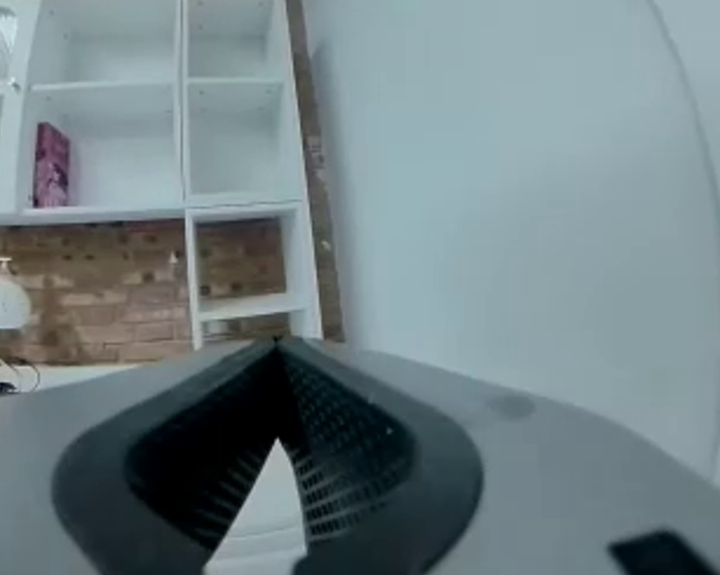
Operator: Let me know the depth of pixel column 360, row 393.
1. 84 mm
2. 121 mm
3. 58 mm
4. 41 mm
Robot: 1. 84 mm
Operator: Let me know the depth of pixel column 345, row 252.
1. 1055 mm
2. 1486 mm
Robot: 1. 1055 mm
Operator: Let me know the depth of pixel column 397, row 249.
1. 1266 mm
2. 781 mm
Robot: 2. 781 mm
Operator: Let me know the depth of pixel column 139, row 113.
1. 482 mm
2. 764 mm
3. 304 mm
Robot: 2. 764 mm
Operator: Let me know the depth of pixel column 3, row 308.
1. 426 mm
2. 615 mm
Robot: 2. 615 mm
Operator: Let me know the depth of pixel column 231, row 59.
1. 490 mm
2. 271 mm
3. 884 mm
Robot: 3. 884 mm
